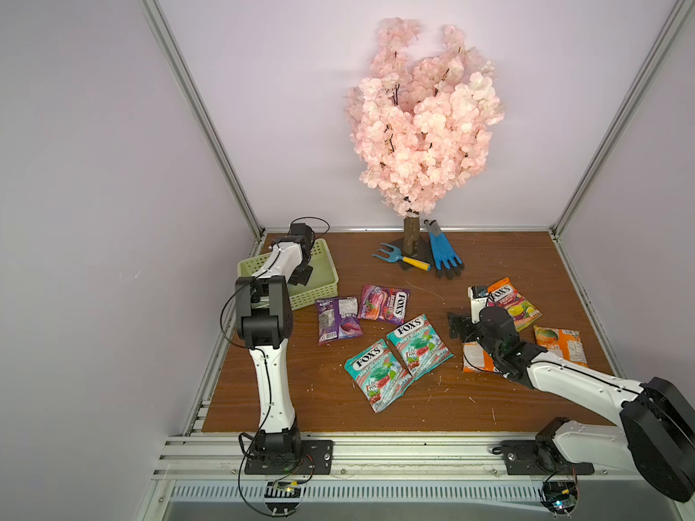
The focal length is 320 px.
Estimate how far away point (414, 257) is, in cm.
113.4
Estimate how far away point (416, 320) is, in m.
0.959
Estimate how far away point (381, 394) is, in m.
0.824
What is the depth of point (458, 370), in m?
0.883
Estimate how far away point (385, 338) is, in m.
0.944
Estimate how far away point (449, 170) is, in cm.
70.7
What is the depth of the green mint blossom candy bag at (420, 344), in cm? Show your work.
Real size ≈ 14.5 cm
Edges: (407, 322), (432, 366)
Apparent size = √((432 - 407)² + (366 - 322)²) = 51 px
Distance = focal length · real size / apparent size = 320 · 14.5 / 51 = 91.0 cm
